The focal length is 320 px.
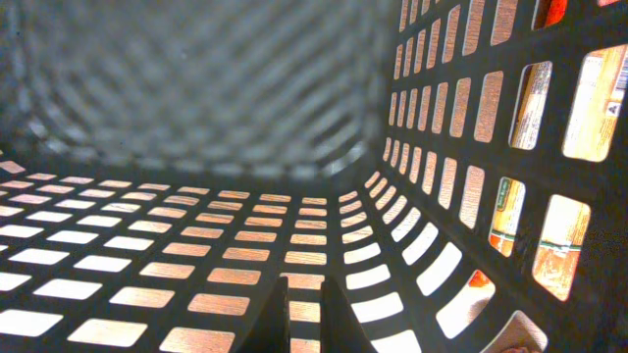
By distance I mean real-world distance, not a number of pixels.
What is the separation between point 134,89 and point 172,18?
7.3cm

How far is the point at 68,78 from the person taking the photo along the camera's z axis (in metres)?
0.29

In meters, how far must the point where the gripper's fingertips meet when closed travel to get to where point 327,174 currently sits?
0.20

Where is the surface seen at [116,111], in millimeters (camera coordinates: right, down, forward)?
(-182, -60, 296)

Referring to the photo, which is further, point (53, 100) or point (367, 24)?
point (53, 100)

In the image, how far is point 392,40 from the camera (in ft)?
0.87

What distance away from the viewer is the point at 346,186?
0.966 feet

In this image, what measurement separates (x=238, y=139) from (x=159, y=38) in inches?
4.41

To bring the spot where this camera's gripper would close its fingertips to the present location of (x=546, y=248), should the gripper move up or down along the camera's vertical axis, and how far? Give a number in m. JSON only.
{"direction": "down", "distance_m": 0.032}

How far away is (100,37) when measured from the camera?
283mm

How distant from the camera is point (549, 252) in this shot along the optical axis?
289 millimetres

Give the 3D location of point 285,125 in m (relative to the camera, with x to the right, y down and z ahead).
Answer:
(-0.023, -0.046, 0.288)

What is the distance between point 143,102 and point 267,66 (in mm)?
120

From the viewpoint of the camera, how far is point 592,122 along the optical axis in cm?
26.5

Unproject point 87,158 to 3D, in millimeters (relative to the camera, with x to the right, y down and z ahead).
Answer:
(-217, -17, 307)

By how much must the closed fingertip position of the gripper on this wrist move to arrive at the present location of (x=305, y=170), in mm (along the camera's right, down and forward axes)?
(-5, -40, 200)

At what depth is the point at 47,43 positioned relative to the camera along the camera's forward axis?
11.28 inches

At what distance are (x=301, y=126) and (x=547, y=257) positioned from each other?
0.26 m

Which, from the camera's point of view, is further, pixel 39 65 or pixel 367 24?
pixel 39 65

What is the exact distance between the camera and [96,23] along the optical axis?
0.28m

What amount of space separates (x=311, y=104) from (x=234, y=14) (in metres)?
0.10

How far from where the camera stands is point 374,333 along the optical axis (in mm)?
133

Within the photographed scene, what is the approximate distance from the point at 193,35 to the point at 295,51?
0.298 ft

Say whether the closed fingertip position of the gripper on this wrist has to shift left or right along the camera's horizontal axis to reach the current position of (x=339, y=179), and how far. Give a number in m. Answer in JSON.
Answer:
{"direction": "right", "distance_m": 0.026}
